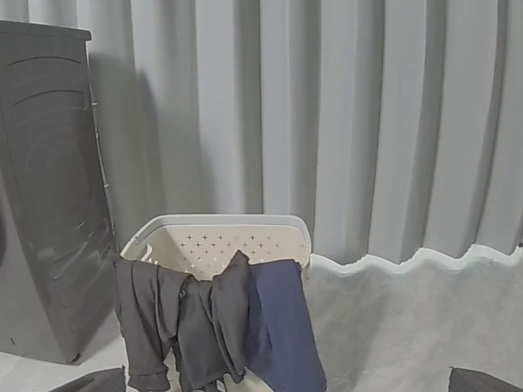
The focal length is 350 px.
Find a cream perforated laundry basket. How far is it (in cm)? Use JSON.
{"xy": [196, 246], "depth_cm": 86.5}
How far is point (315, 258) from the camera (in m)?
1.301
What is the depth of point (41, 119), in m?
0.698
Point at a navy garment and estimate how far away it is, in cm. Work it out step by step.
Pixel: (281, 335)
Opposite edges: (246, 345), (312, 330)
Size in pixels = √((312 − 246)² + (345 − 330)²) = 68 px
Physical size ≈ 12.0 cm
Distance = focal length × physical size / size in pixels = 350 × 12.0 / 68 = 61.8 cm
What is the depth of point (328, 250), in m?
1.252
